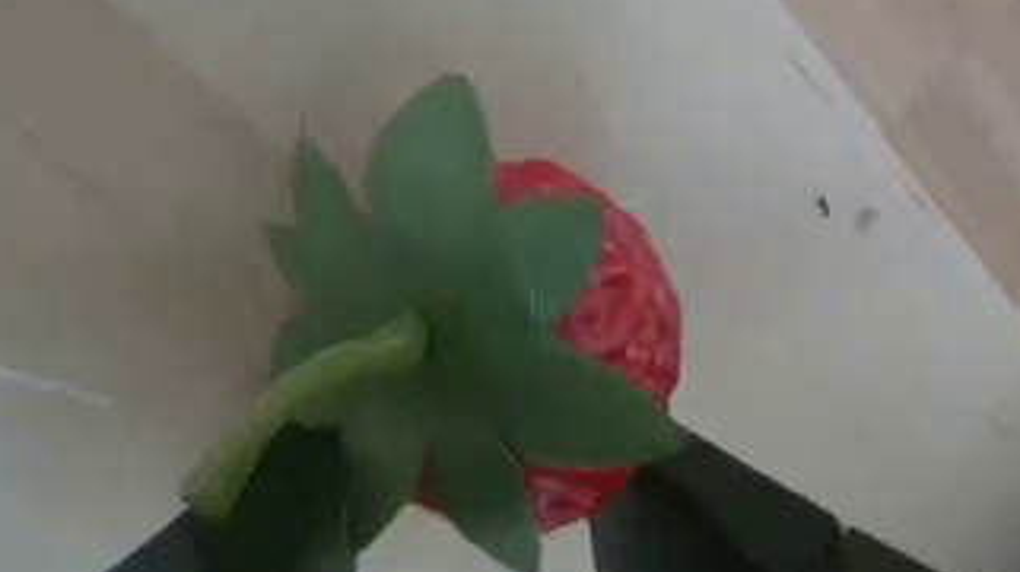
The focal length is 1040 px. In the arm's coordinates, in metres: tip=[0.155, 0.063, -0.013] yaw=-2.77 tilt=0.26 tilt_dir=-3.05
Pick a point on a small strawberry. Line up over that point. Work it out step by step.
Small strawberry: pixel (481, 341)
Where the gripper would land: (477, 435)
Gap right in the picture ≈ -0.007 m
Gap up in the picture ≈ 0.022 m
Picture right, in the arm's axes = (cos(yaw), sin(yaw)) = (cos(-2.77), sin(-2.77)) = (-0.932, -0.363)
Picture up, in the arm's axes = (-sin(yaw), cos(yaw)) = (0.363, -0.932)
Move = gap right × picture right + gap up × picture up = -0.007 × (-0.932, -0.363) + 0.022 × (0.363, -0.932) = (0.015, -0.018) m
Target = tip + move = (0.155, 0.063) + (0.015, -0.018) = (0.170, 0.045) m
Distance to move = √(0.015² + (-0.018)²) = 0.023 m
Lined up already (within 0.02 m)? 0.023 ≥ 0.02, so no
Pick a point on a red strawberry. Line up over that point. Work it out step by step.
Red strawberry: pixel (621, 325)
Where the gripper would land: (477, 435)
Gap right in the picture ≈ 0.004 m
Gap up in the picture ≈ 0.023 m
Picture right, in the arm's axes = (cos(yaw), sin(yaw)) = (cos(-2.77), sin(-2.77)) = (-0.932, -0.363)
Picture up, in the arm's axes = (-sin(yaw), cos(yaw)) = (0.363, -0.932)
Move = gap right × picture right + gap up × picture up = 0.004 × (-0.932, -0.363) + 0.023 × (0.363, -0.932) = (0.005, -0.023) m
Target = tip + move = (0.155, 0.063) + (0.005, -0.023) = (0.160, 0.040) m
Distance to move = √(0.005² + (-0.023)²) = 0.024 m
Lined up already (within 0.02 m)? 0.024 ≥ 0.02, so no
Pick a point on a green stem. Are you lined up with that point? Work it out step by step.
Green stem: pixel (376, 357)
Where the gripper would land: (477, 435)
Gap right in the picture ≈ -0.015 m
Gap up in the picture ≈ 0.021 m
Picture right, in the arm's axes = (cos(yaw), sin(yaw)) = (cos(-2.77), sin(-2.77)) = (-0.932, -0.363)
Picture up, in the arm's axes = (-sin(yaw), cos(yaw)) = (0.363, -0.932)
Move = gap right × picture right + gap up × picture up = -0.015 × (-0.932, -0.363) + 0.021 × (0.363, -0.932) = (0.022, -0.014) m
Target = tip + move = (0.155, 0.063) + (0.022, -0.014) = (0.177, 0.049) m
Distance to move = √(0.022² + (-0.014)²) = 0.026 m
Lined up (within 0.02 m)? 0.026 ≥ 0.02, so no
